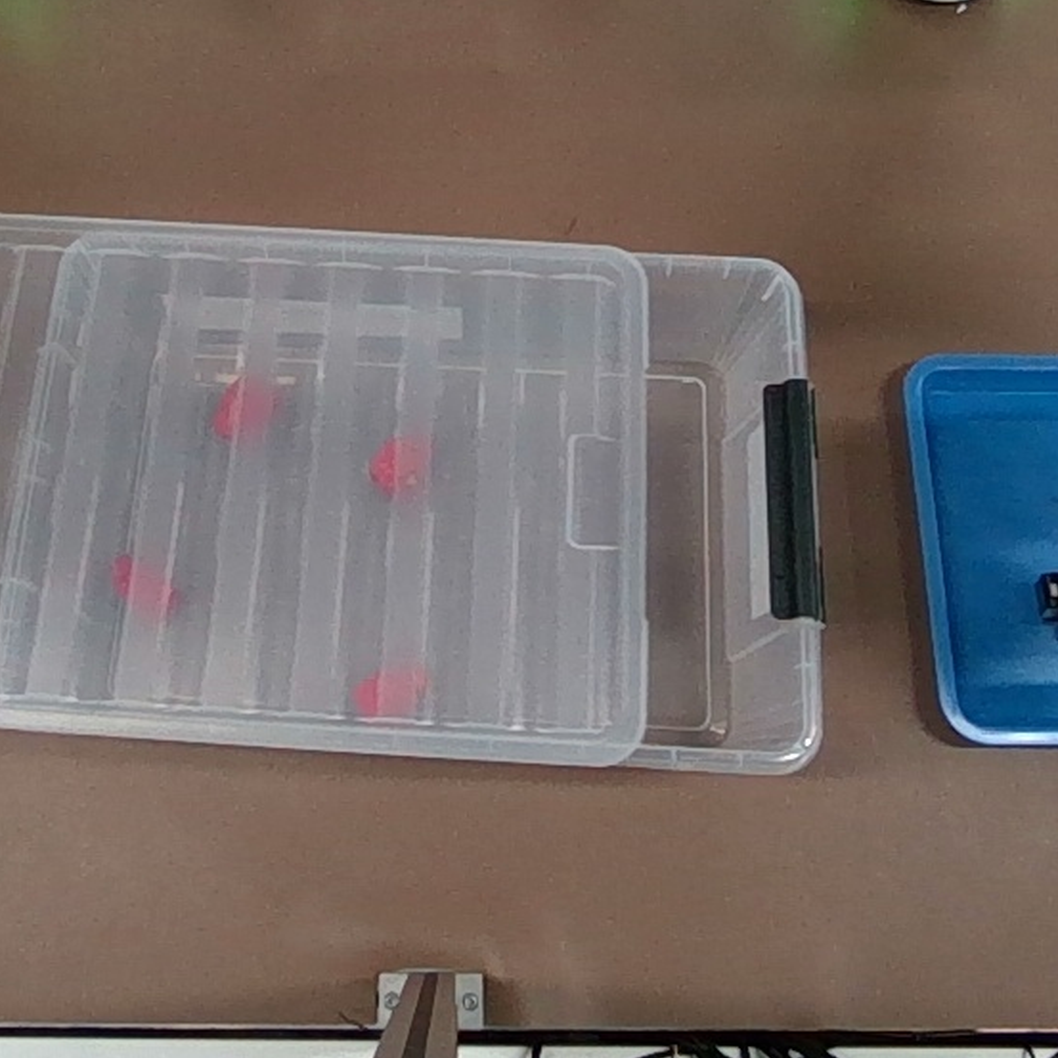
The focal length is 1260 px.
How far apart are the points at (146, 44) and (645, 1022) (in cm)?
100.4
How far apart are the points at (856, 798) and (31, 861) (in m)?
0.663
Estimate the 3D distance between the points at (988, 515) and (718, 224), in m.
0.356
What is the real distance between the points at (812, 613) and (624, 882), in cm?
28.1
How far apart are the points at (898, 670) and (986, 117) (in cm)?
55.6
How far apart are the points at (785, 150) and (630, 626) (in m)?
0.570
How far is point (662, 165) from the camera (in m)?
1.225
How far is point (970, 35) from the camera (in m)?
1.274
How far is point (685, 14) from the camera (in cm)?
129.0
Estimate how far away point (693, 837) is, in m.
1.006
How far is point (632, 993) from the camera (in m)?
0.967
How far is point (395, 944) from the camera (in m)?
0.979
